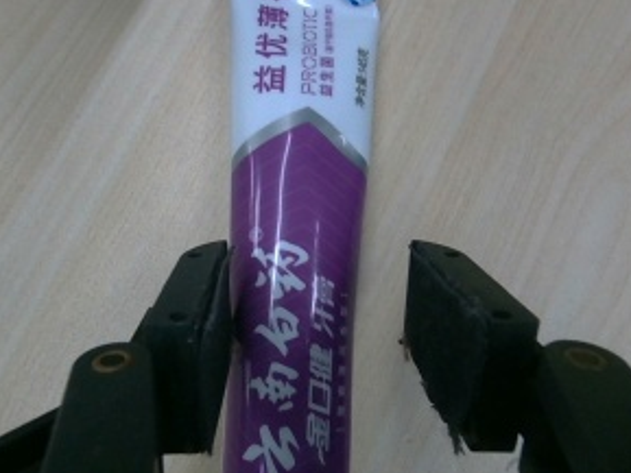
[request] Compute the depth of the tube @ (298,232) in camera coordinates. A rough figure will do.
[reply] Depth: 4 inches.
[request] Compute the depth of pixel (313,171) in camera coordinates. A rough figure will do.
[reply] Depth: 4 inches.
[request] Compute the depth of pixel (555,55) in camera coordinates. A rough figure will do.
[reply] Depth: 6 inches.
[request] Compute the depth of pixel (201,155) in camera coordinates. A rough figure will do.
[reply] Depth: 5 inches.
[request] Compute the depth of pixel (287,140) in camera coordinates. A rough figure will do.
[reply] Depth: 5 inches.
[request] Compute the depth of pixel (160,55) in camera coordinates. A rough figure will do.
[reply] Depth: 5 inches.
